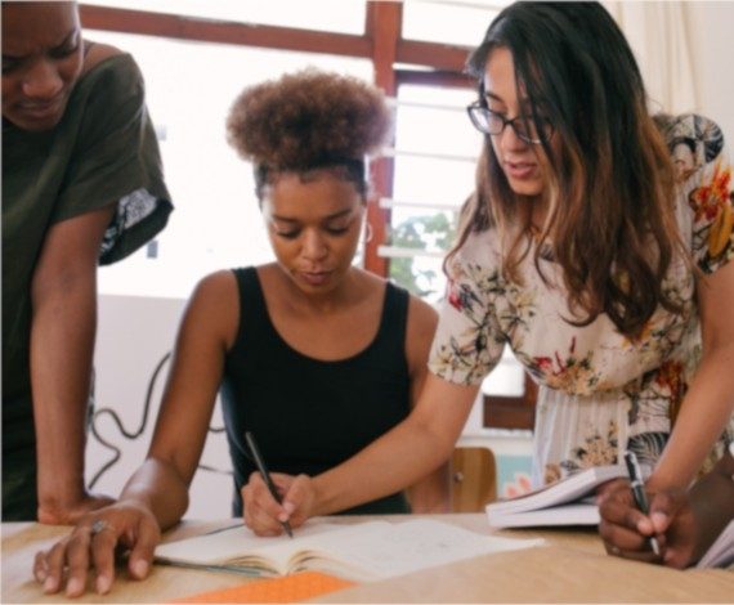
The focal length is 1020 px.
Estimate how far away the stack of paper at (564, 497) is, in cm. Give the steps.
Opposite edges: (488, 523), (626, 474)
Physical size ≈ 16.3 cm
Apparent size = √((626 − 488)² + (523 − 474)²) = 146 px
Distance = focal length × physical size ÷ apparent size = 1020 × 16.3 ÷ 146 = 113.9 cm
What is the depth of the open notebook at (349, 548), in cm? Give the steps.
Opposite edges: (155, 558), (544, 541)
Physical size ≈ 37.7 cm
Apparent size = √((544 − 155)² + (558 − 541)²) = 389 px
Distance = focal length × physical size ÷ apparent size = 1020 × 37.7 ÷ 389 = 98.9 cm
